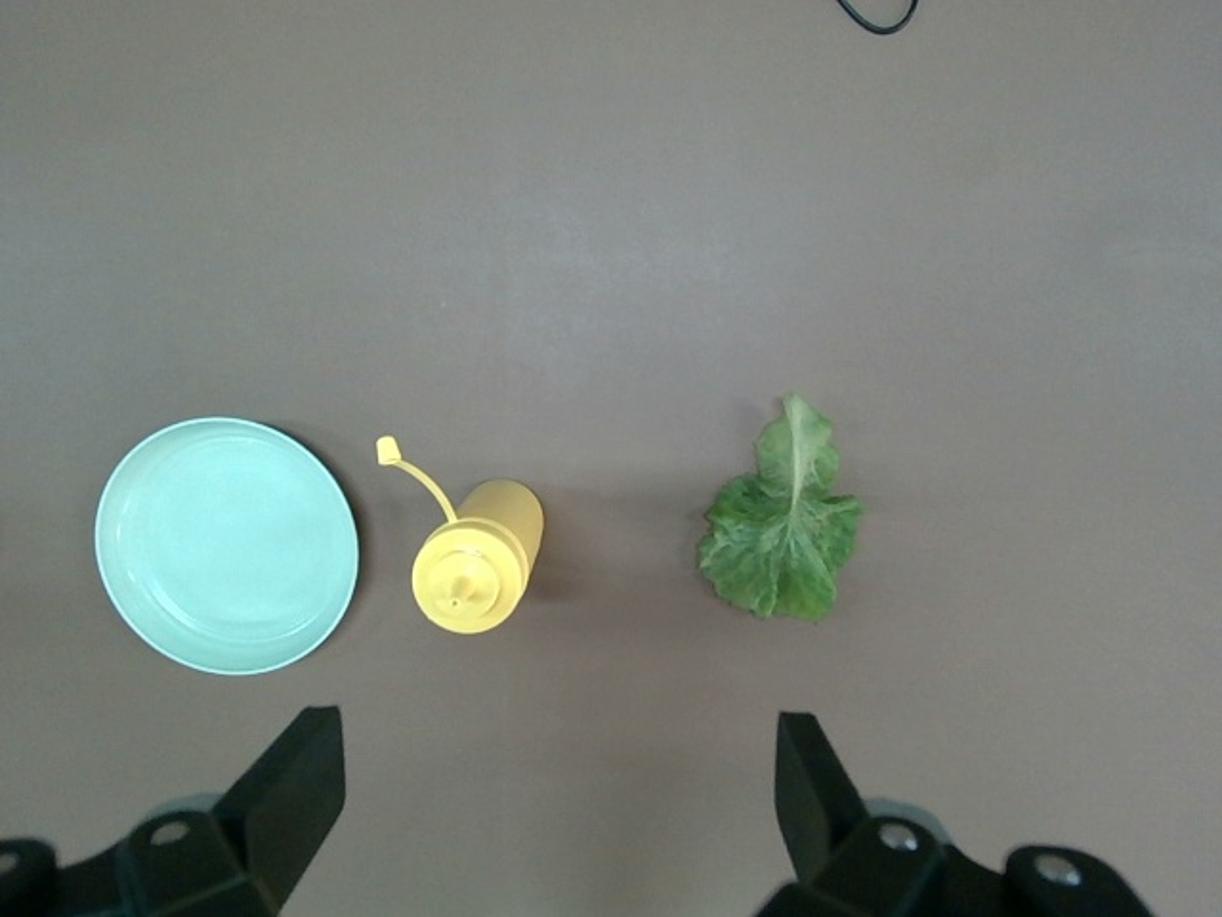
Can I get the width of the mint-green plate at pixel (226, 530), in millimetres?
195 millimetres.

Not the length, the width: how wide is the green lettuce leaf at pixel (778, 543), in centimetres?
10.6 centimetres.

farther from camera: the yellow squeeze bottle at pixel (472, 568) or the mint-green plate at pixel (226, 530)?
The mint-green plate.

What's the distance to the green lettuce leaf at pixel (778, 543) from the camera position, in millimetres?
555 millimetres.

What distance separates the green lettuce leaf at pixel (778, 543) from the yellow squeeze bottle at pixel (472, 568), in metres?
0.254 metres.

